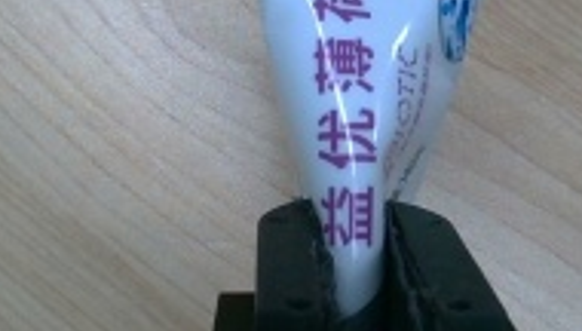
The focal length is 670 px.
The distance from the camera to the surface at (50, 289) is 143 millimeters.
In camera coordinates, the surface at (525, 206) has a depth of 147 millimeters.
Relative to the camera, the surface at (160, 176) sits at a depth of 148 millimeters.
